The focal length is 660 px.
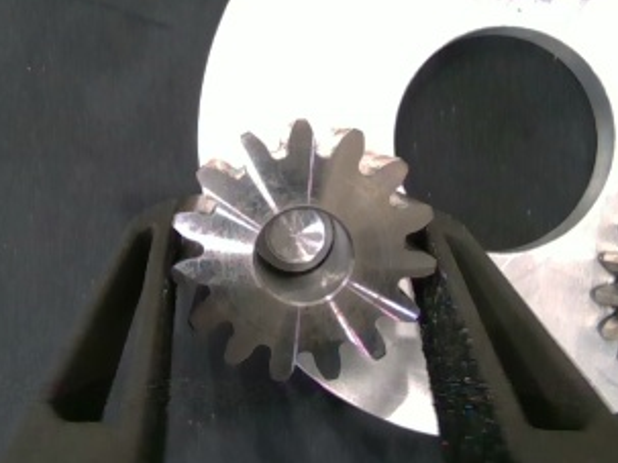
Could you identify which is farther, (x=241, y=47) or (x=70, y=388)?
(x=241, y=47)

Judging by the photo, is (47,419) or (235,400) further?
(235,400)

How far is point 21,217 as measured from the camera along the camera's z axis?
0.488 feet

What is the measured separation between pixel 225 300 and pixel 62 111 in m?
0.072

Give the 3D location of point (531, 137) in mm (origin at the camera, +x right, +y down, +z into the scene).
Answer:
(52, -22, 164)

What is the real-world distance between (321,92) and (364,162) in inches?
1.62

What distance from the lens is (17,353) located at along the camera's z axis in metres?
0.150

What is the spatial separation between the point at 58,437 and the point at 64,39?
10.7 centimetres

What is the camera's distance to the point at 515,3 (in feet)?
0.512

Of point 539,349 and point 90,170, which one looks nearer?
point 539,349

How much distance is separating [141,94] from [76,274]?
0.045 m

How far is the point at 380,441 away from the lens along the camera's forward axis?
16.3 cm

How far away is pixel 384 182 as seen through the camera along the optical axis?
0.361 ft

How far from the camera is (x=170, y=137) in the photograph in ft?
0.501

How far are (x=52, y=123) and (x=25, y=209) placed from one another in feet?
0.069

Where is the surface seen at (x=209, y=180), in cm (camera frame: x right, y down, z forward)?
(-1.7, -0.8, 10.7)

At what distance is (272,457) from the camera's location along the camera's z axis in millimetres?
160

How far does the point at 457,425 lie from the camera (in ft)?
0.318

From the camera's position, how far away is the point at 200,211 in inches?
4.35

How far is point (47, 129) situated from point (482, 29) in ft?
0.337

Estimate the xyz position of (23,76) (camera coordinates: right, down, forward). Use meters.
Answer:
(-0.066, -0.036, 0.148)
